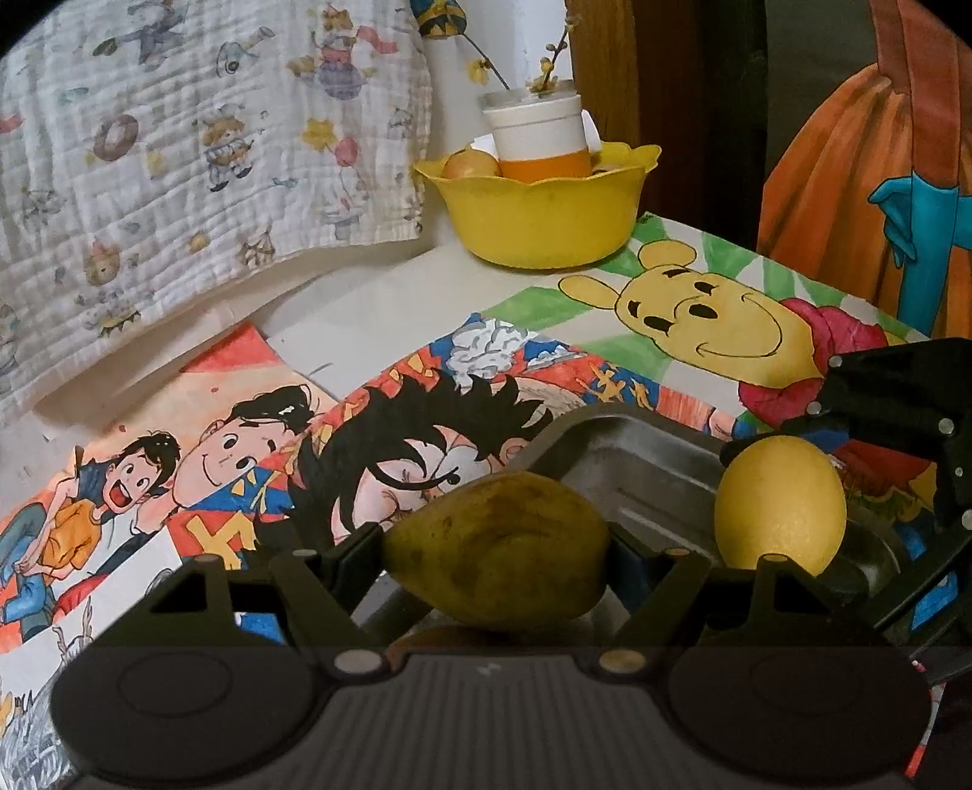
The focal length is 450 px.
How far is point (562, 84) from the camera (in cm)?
29.0
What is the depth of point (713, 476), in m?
0.20
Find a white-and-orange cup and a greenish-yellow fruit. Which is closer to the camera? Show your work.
White-and-orange cup: pixel (538, 132), depth ≈ 30.4 cm
Greenish-yellow fruit: pixel (508, 552), depth ≈ 11.9 cm
Depths: 11.9 < 30.4
Answer: greenish-yellow fruit
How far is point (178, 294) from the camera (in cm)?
26.8
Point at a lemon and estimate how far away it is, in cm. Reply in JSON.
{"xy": [781, 500], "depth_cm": 13.0}
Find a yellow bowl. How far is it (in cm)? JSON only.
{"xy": [551, 223], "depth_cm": 32.5}
